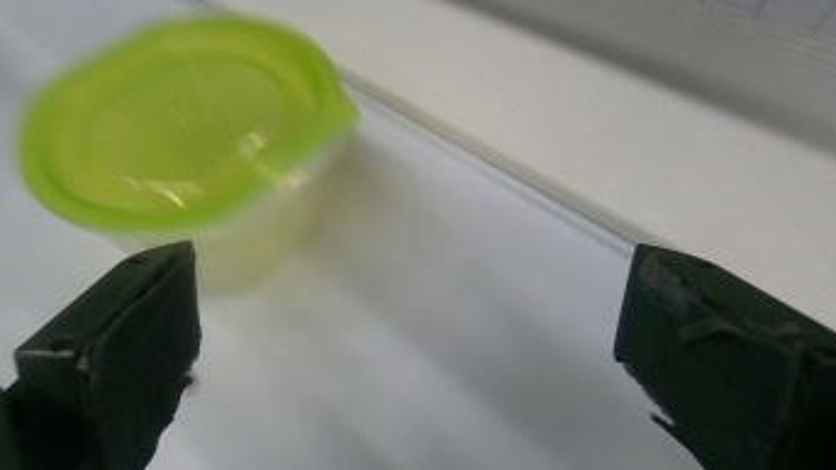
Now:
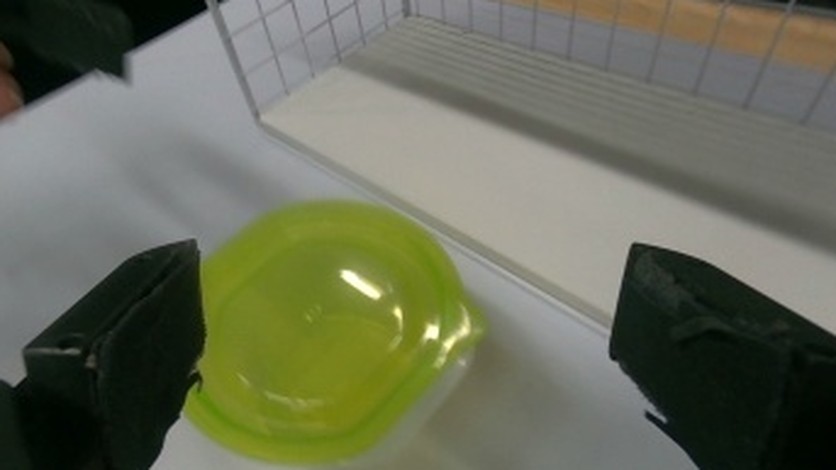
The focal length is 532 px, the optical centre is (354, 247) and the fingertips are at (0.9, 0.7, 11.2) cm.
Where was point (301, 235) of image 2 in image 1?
[182, 48]
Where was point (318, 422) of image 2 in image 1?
[173, 203]
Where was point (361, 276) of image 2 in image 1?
[240, 89]
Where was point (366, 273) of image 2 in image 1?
[246, 86]
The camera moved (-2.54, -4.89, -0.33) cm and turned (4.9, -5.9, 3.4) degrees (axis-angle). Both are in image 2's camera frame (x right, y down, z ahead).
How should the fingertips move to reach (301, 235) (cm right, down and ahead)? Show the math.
Match in image 1: (182, 48)
Lens distortion: small
Without the rotation = (182, 48) rotated by (-4.9, 5.9, -3.4) degrees = (235, 111)
Disparity in y = 111 - 235 = -124 px
Pixels from centre = 111 - 247 = -136 px
Depth = (focal length × move down - pixels from centre × move ahead) / disparity = (532 × (-4.89) - (-136) × (-0.33)) / (-124) = (-2601.48 - 44.88) / (-124) = -2646.36 / (-124) = 21.3 cm
Right of the camera = (x - centre x) × depth / focal length = (301 - 354) × 21.3 / 532 = -2.1 cm
Down from the camera = (y - centre y) × depth / focal length = (235 - 247) × 21.3 / 532 = -0.5 cm
Offset = (right, down, depth) - fingertips = (-2.1, -0.5, 21.3) - (0.9, 0.7, 11.2) = (-3.0, -1.2, 10.1) cm
If I closed now, would that point be between the fingertips? no
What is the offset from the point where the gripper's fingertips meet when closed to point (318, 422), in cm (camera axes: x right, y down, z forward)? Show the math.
Match in image 1: (173, 203)
Lens distortion: small
Without the rotation = (173, 203) rotated by (-4.9, 5.9, -3.4) degrees = (232, 258)
Disparity in y = 258 - 422 = -164 px
Pixels from centre = 258 - 247 = 11 px
Depth = (focal length × move down - pixels from centre × move ahead) / disparity = (532 × (-4.89) - 11 × (-0.33)) / (-164) = (-2601.48 - (-3.63)) / (-164) = -2597.85 / (-164) = 15.8 cm
Right of the camera = (x - centre x) × depth / focal length = (318 - 354) × 15.8 / 532 = -1.1 cm
Down from the camera = (y - centre y) × depth / focal length = (422 - 247) × 15.8 / 532 = 5.2 cm
Offset = (right, down, depth) - fingertips = (-1.1, 5.2, 15.8) - (0.9, 0.7, 11.2) = (-2.0, 4.5, 4.6) cm
If I closed now, would that point be between the fingertips? no
